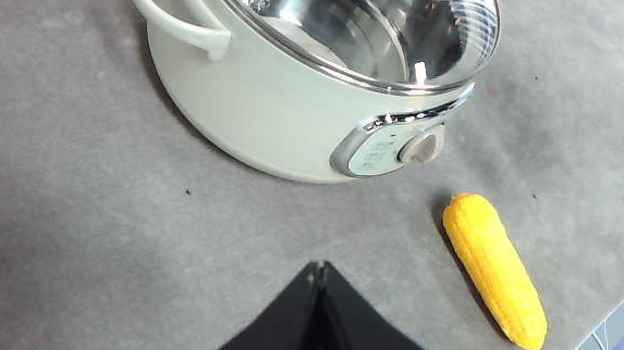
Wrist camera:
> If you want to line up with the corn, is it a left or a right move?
right
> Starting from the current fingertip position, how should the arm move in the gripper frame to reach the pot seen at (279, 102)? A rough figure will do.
2 cm left, 1 cm up and 18 cm forward
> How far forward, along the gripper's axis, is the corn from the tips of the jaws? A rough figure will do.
23 cm
